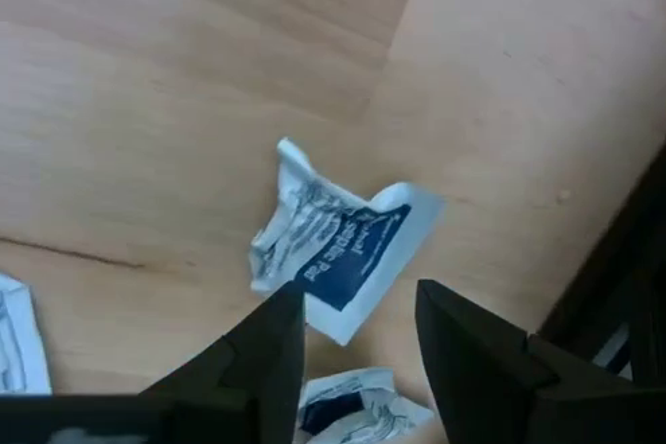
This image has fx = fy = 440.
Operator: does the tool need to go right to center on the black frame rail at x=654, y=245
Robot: yes
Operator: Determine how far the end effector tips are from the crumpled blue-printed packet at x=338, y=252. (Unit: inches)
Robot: 0.6 inches
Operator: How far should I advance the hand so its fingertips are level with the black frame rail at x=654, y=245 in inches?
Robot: 0.5 inches
